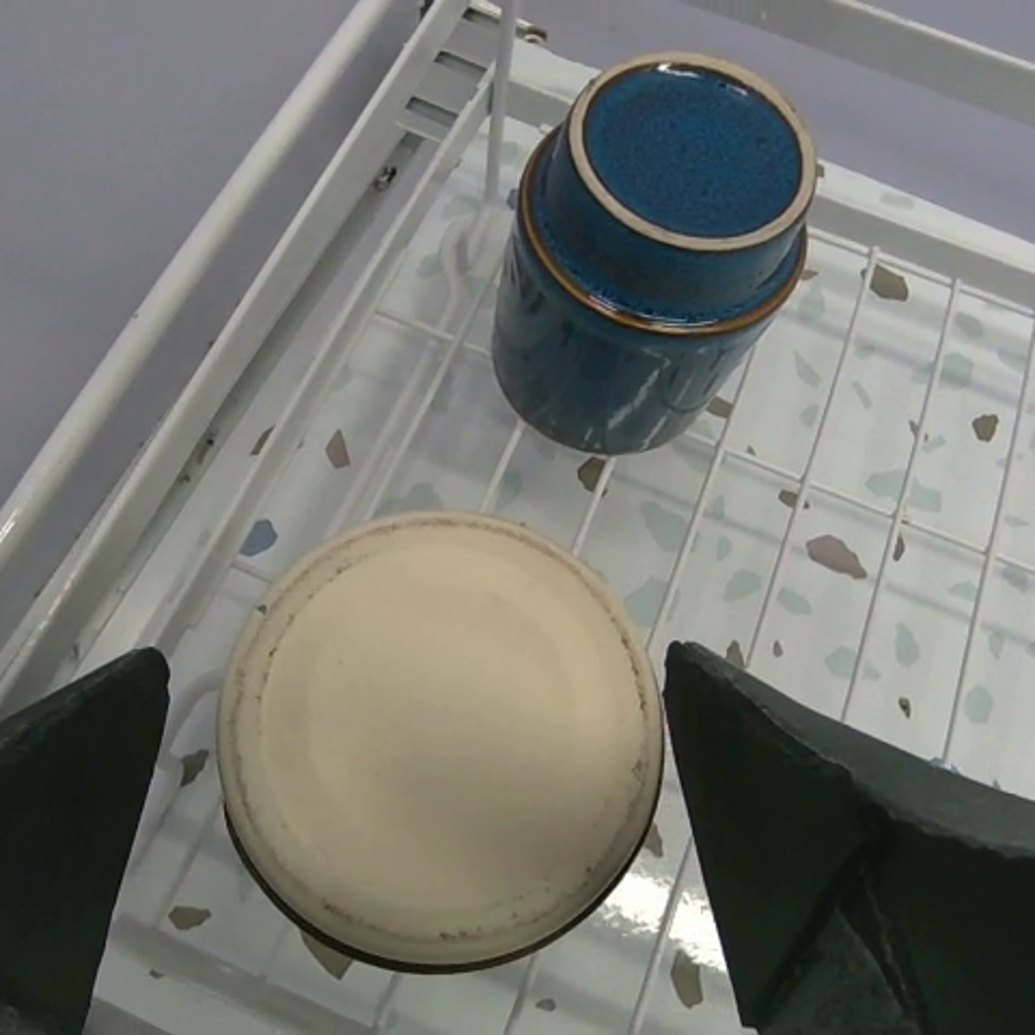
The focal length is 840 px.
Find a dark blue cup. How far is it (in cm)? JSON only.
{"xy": [654, 264], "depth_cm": 16.2}
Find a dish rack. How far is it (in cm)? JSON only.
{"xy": [893, 518], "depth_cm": 27.8}
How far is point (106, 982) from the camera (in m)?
0.216
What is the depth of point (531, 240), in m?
0.177
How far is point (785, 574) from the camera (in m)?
0.269
